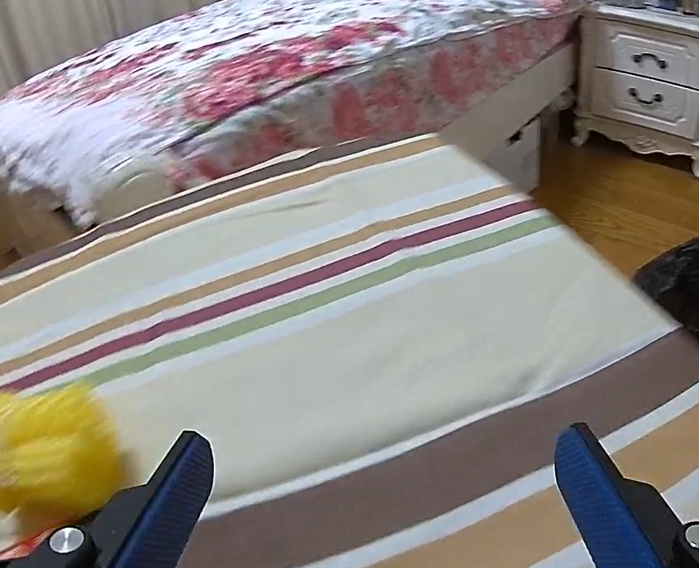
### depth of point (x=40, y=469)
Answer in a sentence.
From where the picture was taken, point (x=40, y=469) is about 150 millimeters away.

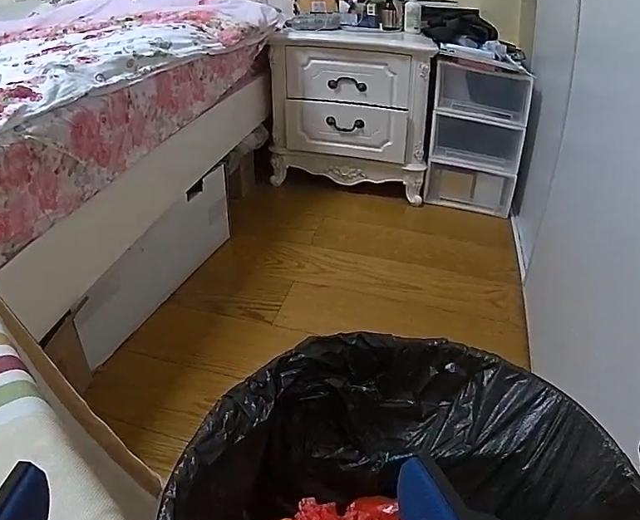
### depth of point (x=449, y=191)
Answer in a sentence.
From where the picture was taken, point (x=449, y=191) is about 1752 millimeters away.

